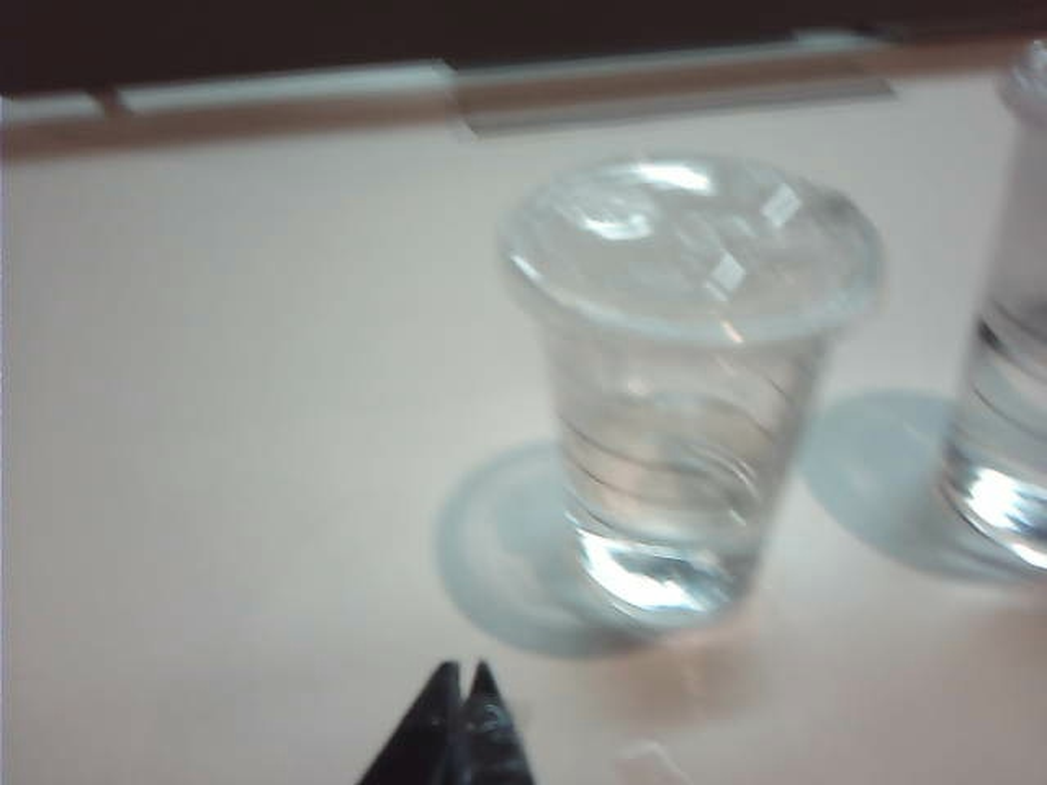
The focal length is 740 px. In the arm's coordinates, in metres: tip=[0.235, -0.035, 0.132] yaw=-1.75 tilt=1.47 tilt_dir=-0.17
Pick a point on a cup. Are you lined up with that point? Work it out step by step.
Cup: pixel (689, 285)
Going straight down, the gripper lands: below the picture
Gap right in the picture ≈ 0.045 m
Gap up in the picture ≈ 0.109 m
Picture right, in the arm's axes = (cos(yaw), sin(yaw)) = (cos(-1.75), sin(-1.75)) = (-0.178, -0.984)
Picture up, in the arm's axes = (-sin(yaw), cos(yaw)) = (0.984, -0.178)
Move = gap right * picture right + gap up * picture up = 0.045 * (-0.178, -0.984) + 0.109 * (0.984, -0.178) = (0.099, -0.064) m
Goal = tip + move = (0.235, -0.035) + (0.099, -0.064) = (0.334, -0.099) m
Length of the move = sqrt(0.099^2 + (-0.064)^2) = 0.118 m
Lined up (within 0.02 m)? 0.118 >= 0.02, so no
